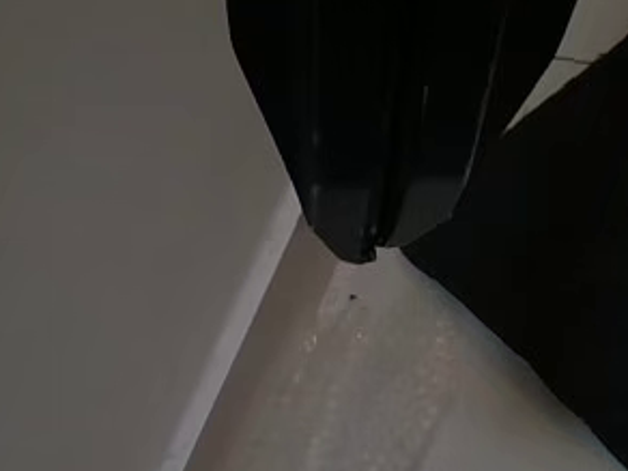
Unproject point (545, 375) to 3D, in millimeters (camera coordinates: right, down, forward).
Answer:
(175, 106, 631)

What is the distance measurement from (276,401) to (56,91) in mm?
330

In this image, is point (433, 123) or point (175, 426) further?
point (175, 426)

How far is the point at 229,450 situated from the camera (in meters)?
0.616

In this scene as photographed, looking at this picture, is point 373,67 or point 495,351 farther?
point 495,351

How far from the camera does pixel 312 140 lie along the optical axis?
0.081 m

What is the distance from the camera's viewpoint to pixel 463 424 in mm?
634

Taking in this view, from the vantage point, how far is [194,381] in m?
0.579

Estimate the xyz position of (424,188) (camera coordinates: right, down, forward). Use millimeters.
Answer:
(11, -5, 86)

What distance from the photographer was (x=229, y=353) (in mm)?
598

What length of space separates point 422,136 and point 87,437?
440 millimetres

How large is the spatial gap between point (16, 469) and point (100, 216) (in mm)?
140

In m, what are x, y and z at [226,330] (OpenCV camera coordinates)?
(-0.062, 0.068, 0.602)

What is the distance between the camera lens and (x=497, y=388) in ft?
2.114

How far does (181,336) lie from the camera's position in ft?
1.812

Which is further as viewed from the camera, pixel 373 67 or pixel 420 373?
pixel 420 373

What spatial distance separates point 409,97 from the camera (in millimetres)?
78

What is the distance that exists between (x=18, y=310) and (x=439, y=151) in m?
0.360

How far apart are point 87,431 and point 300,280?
0.789 feet

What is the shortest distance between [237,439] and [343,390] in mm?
94

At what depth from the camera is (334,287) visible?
717 mm
